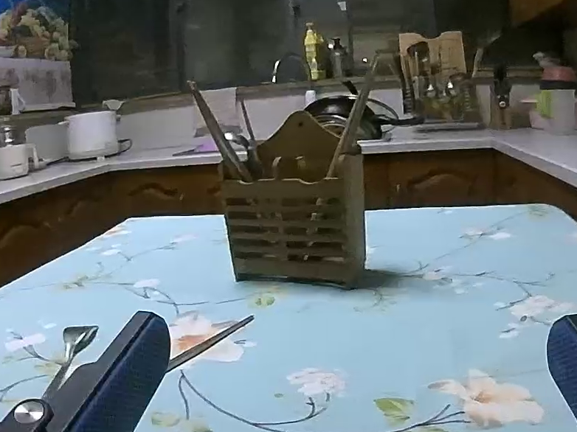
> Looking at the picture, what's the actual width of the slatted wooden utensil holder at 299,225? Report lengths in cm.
~14.7 centimeters
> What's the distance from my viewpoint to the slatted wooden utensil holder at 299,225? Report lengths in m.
~0.447 meters
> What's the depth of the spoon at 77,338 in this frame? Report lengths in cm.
~33.7 centimeters
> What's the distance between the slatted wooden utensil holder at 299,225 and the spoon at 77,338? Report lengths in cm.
~24.4 centimeters
